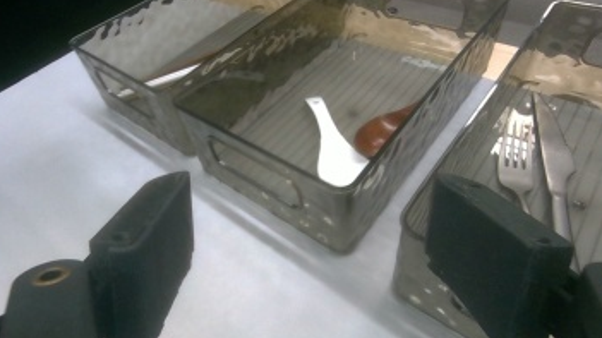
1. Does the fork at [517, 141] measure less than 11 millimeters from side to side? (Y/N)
N
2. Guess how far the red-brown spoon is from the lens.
It's roughly 301 millimeters from the lens.
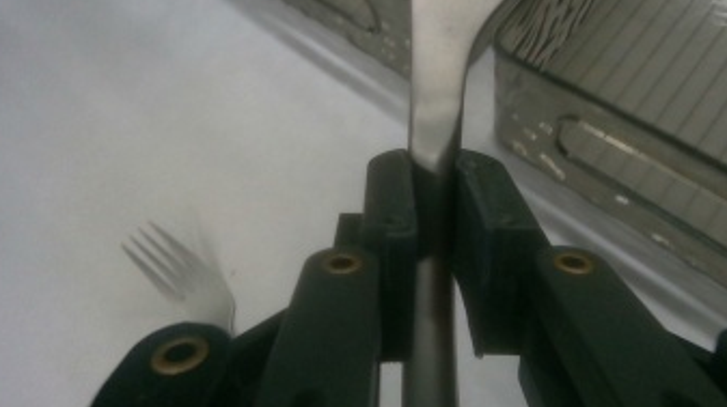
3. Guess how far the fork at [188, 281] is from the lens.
It's roughly 235 millimeters from the lens.
